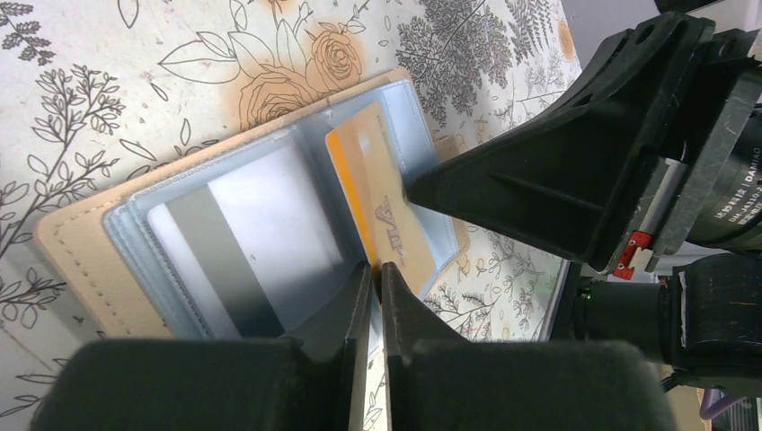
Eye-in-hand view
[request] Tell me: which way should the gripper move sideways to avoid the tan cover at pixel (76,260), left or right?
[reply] right
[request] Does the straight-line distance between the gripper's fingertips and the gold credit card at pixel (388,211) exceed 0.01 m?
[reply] Yes
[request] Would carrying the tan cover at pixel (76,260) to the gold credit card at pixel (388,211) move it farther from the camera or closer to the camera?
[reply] farther
